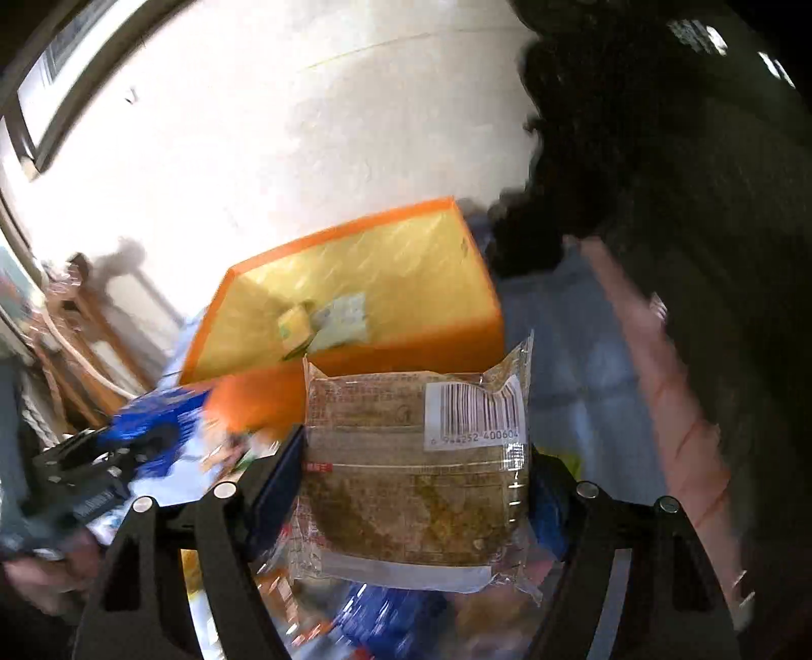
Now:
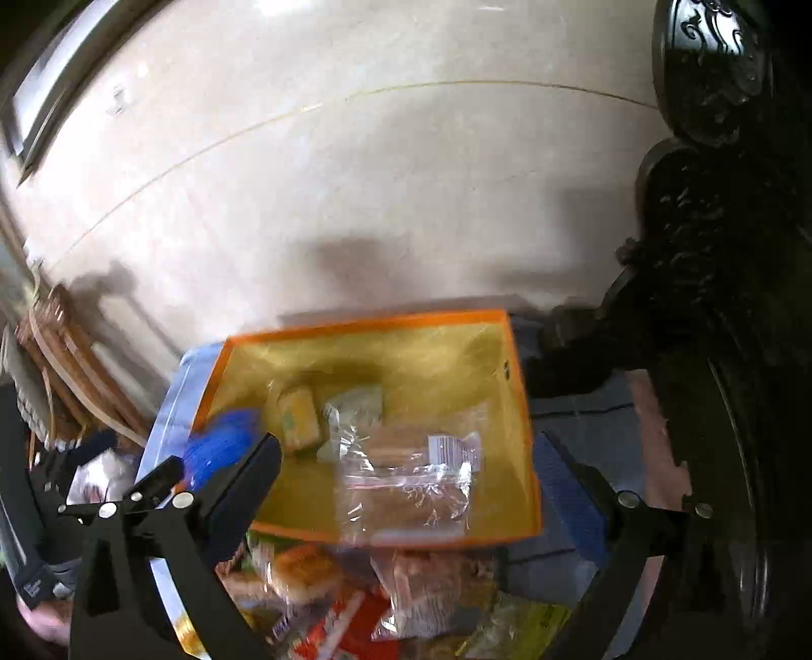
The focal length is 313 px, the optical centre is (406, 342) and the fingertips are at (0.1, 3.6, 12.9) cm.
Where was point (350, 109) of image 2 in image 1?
[315, 72]
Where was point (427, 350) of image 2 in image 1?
[397, 247]
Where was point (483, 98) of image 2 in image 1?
[407, 49]
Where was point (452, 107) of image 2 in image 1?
[386, 59]
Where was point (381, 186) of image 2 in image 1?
[344, 122]
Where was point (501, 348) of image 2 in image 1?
[457, 231]
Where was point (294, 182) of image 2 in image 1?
[277, 131]
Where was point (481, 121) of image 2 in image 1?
[409, 65]
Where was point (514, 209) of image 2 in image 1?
[445, 125]
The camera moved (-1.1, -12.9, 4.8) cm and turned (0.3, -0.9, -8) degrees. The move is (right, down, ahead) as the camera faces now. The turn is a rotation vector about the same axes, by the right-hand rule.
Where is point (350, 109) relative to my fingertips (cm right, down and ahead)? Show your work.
Same point in image 1: (315, 72)
Lens distortion: too large to triangulate
Depth by eye ≈ 20.1 cm
Right of the camera ≈ -4.6 cm
Down from the camera ≈ -19.2 cm
From the fingertips = (right, down, depth) - fingertips = (-4.6, -19.2, 20.1) - (0.1, 3.6, 12.9) = (-4.7, -22.8, 7.2) cm
Would the fingertips close on that exact spot? no
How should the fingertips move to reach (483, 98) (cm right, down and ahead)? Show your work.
Same point in image 1: (407, 49)
Lens distortion: too large to triangulate
Depth by eye ≈ 18.6 cm
Right of the camera ≈ 6.2 cm
Down from the camera ≈ -19.5 cm
From the fingertips = (right, down, depth) - fingertips = (6.2, -19.5, 18.6) - (0.1, 3.6, 12.9) = (6.1, -23.1, 5.7) cm
Would the fingertips close on that exact spot? no
